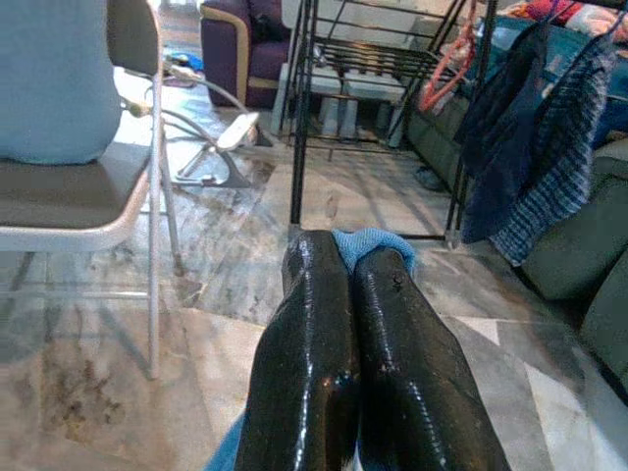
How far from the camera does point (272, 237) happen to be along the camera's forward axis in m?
1.29

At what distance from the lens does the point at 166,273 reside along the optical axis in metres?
1.10

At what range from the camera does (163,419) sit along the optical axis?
806mm

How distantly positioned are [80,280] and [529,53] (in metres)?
1.13

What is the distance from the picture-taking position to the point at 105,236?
0.63 meters

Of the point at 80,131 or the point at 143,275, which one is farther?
the point at 143,275

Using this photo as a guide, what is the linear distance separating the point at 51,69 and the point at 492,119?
31.31 inches

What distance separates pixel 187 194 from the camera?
138.9 centimetres

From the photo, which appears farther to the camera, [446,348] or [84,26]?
[84,26]

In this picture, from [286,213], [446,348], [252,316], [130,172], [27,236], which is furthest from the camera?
[286,213]

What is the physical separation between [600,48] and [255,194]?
106.2cm

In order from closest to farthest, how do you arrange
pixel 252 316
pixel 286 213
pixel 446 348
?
pixel 446 348
pixel 252 316
pixel 286 213

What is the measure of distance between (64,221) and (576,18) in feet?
4.87

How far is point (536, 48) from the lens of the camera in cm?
69.6

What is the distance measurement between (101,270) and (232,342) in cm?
42.5

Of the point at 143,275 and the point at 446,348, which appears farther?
the point at 143,275

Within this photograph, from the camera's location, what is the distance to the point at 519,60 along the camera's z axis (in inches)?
28.36

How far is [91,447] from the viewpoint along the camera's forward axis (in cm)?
75.1

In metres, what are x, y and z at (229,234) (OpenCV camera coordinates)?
(-0.281, -0.001, 1.271)

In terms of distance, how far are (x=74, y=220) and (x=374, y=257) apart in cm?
67.2

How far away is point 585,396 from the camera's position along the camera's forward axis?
101.8 centimetres

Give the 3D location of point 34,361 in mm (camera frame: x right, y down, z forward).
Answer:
(-608, 274, 855)

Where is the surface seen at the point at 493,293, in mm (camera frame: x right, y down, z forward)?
(556, 188, 1260)
